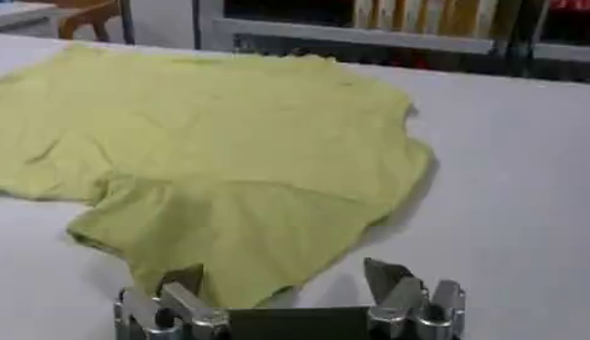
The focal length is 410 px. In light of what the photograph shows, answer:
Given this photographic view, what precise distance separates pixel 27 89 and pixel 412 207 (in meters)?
0.460

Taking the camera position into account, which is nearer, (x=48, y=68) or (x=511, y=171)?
(x=511, y=171)

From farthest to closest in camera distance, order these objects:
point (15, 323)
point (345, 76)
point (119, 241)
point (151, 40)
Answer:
point (151, 40)
point (345, 76)
point (119, 241)
point (15, 323)

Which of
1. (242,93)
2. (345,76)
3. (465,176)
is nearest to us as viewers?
(465,176)

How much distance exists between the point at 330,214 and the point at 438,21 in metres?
1.190

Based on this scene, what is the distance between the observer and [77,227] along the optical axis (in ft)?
0.807

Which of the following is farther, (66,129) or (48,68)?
(48,68)

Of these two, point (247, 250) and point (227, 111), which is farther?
point (227, 111)

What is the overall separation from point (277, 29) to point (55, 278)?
1.244 m

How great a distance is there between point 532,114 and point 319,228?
0.377 m

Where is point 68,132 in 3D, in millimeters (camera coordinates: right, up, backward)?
(-215, 36, -380)

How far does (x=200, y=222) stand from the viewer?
0.264 metres

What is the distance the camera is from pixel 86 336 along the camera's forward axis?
184 mm

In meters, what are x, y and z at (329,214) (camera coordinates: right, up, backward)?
(0.023, -0.030, -0.281)

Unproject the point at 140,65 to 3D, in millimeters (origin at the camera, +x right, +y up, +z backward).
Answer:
(-227, 153, -597)

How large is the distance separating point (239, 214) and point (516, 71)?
121.1cm

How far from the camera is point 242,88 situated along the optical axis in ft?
1.725

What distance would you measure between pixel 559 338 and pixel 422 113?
318 mm

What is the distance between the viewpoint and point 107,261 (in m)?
0.231

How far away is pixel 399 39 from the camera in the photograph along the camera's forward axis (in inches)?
51.09

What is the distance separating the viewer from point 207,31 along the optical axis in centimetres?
135.3

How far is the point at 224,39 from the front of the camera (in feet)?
5.177

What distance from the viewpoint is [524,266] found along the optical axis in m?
0.254
